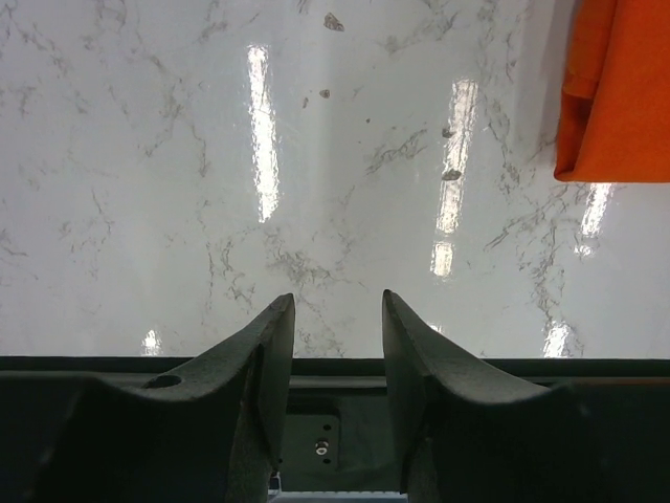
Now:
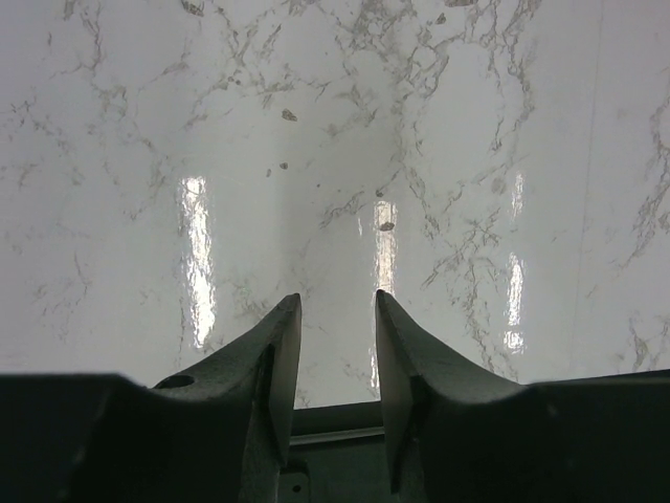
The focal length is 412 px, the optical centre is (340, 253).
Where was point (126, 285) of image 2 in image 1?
[149, 227]
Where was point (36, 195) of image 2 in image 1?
[41, 124]
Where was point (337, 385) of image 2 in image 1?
[375, 340]
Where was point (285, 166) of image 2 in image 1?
[326, 94]
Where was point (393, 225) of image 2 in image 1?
[459, 174]
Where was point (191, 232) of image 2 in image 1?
[214, 172]
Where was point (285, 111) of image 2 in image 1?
[328, 17]
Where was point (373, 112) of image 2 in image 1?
[451, 18]
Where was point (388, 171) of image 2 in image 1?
[463, 103]
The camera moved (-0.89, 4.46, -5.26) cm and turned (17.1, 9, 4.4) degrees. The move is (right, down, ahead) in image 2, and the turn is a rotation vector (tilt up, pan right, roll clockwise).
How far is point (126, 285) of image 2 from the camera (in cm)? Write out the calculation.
Match in image 1: (149, 227)
Lens distortion: small
With the camera's turn undone = (149, 227) rotated by (-17.1, -9, -4.4) degrees = (58, 375)
Disparity in y = 375 - 285 = 90 px
Pixels from centre = 375 - 253 = 122 px
Depth = (focal length * move down - pixels from centre * move ahead) / disparity = (412 * 4.46 - 122 * (-5.26)) / 90 = (1837.52 - (-641.72)) / 90 = 2479.24 / 90 = 27.5 cm
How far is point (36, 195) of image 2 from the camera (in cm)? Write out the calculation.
Match in image 1: (41, 124)
Lens distortion: small
With the camera's turn undone = (41, 124) rotated by (-17.1, -9, -4.4) degrees = (-61, 270)
Disparity in x = -61 - 36 = -97 px
Pixels from centre = -61 - 340 = -401 px
Depth = (focal length * move right - pixels from centre * move ahead) / disparity = (412 * (-0.89) - (-401) * (-5.26)) / (-97) = (-366.68 - 2109.26) / (-97) = -2475.94 / (-97) = 25.5 cm
